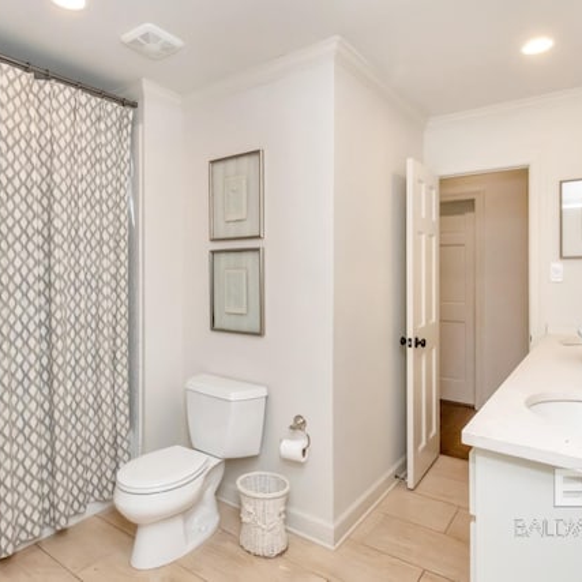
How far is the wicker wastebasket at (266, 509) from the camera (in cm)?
192.5
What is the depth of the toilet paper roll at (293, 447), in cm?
200.4
